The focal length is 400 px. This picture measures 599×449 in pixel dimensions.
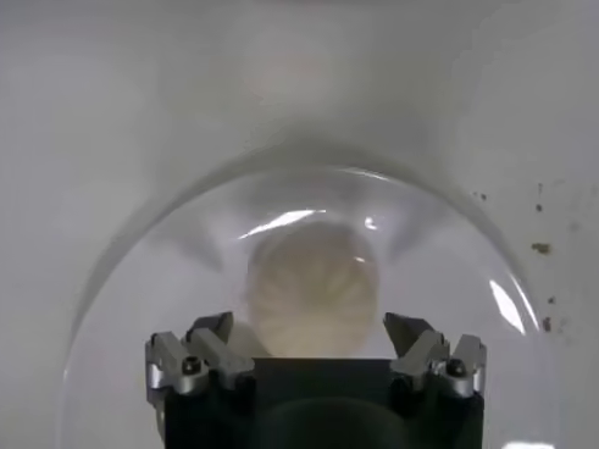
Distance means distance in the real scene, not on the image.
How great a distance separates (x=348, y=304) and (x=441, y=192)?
103 millimetres

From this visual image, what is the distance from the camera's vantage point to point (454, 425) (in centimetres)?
13.6

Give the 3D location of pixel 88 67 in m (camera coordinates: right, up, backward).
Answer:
(-0.142, 0.105, -0.264)

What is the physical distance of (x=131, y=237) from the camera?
0.856 feet

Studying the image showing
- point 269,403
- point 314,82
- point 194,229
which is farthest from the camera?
point 314,82

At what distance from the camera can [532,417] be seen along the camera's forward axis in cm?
28.1

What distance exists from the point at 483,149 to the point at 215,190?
0.193 m

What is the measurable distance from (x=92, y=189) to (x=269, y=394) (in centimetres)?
19.0

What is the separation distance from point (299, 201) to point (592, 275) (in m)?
0.224

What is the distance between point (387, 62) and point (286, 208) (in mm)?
130

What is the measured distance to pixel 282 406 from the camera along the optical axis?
5.43 inches

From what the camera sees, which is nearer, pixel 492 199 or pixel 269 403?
pixel 269 403

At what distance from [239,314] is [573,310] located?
0.791ft

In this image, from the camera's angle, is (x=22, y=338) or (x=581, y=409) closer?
(x=22, y=338)

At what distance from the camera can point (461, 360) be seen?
0.519 ft

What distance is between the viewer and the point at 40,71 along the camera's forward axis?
261 millimetres

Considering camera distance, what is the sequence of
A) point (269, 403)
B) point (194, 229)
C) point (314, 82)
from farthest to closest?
point (314, 82) → point (194, 229) → point (269, 403)

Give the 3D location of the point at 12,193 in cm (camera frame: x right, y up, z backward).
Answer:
(-18.7, 2.0, -25.4)

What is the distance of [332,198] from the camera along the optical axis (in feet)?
0.830

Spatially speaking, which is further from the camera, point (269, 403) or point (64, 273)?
point (64, 273)

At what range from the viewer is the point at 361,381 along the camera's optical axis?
0.154 meters

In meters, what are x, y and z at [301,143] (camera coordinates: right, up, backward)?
(0.002, 0.056, -0.276)

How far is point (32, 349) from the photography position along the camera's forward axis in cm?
25.1
